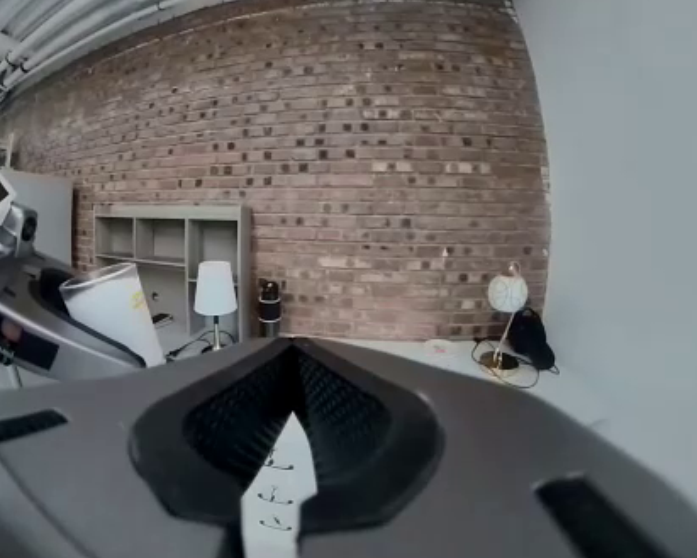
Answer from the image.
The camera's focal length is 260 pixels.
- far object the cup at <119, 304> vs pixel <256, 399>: the cup at <119, 304>
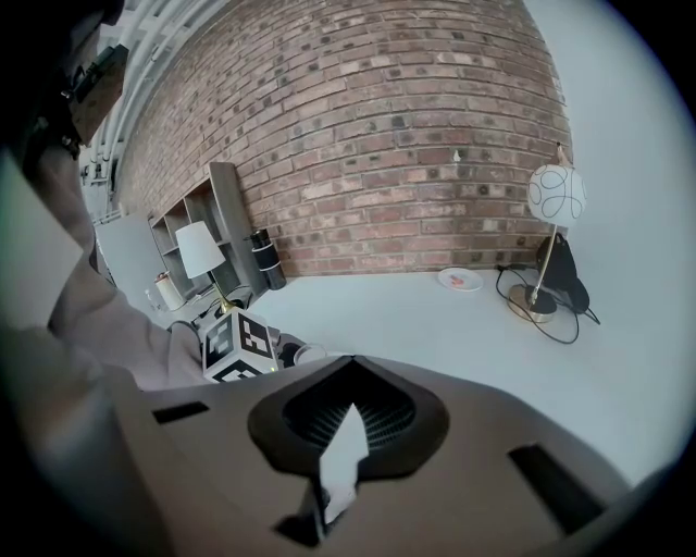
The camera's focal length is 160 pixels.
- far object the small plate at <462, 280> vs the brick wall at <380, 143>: the small plate
